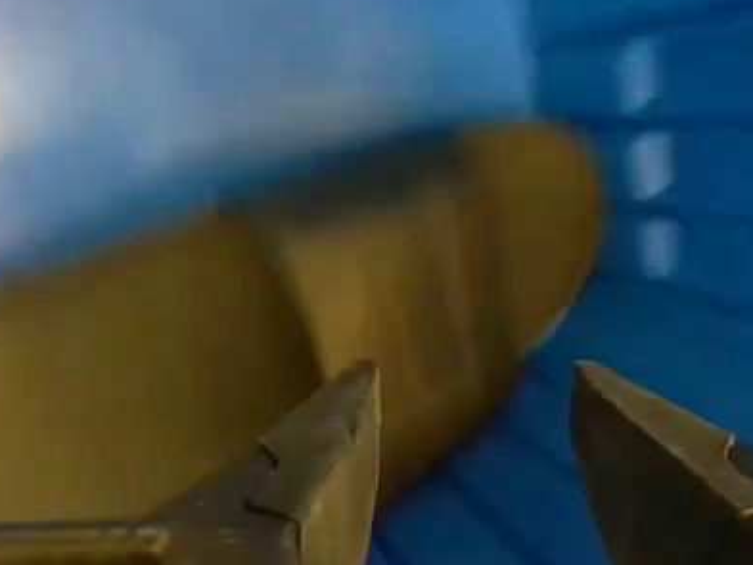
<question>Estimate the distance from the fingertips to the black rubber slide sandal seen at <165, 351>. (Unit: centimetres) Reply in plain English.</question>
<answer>The gap is 11.0 cm.</answer>
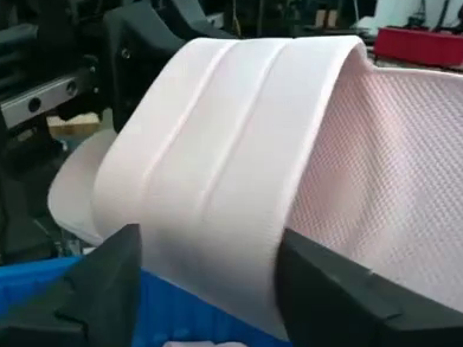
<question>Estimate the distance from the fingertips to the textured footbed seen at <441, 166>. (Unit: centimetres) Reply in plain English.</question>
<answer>The gap is 7.5 cm.</answer>
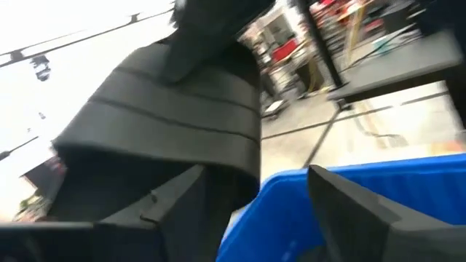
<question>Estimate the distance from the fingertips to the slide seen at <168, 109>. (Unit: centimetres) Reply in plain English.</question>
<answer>The gap is 6.6 cm.</answer>
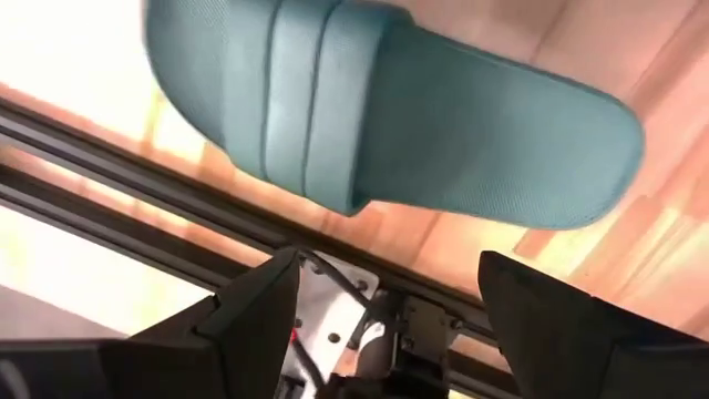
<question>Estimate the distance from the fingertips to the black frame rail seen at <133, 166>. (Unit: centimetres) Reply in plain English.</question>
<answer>The gap is 22.0 cm.</answer>
